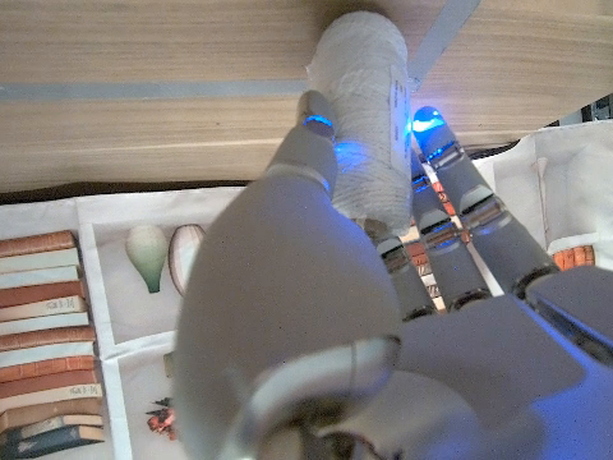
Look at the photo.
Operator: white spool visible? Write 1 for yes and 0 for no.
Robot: 1
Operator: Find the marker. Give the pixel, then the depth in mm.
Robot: I can't answer that: there isn't a marker in the photo.
